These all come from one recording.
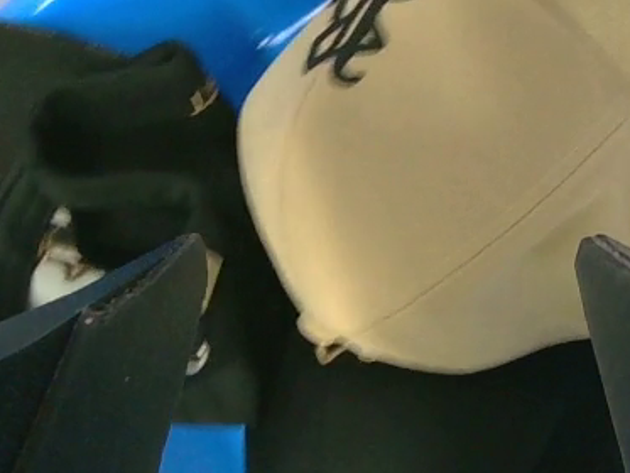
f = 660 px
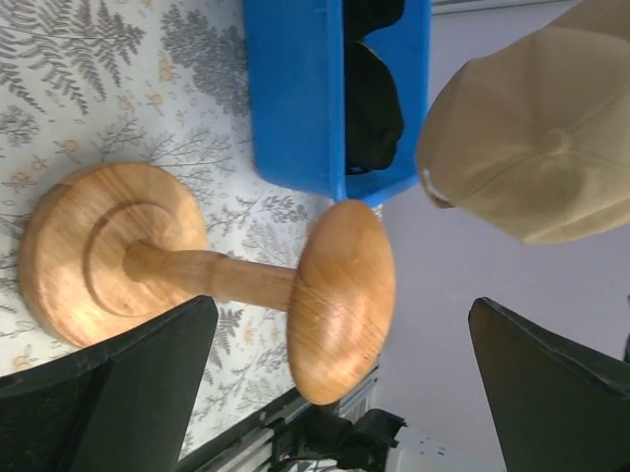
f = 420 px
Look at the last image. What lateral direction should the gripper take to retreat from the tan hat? left
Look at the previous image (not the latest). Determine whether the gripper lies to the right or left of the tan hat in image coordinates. left
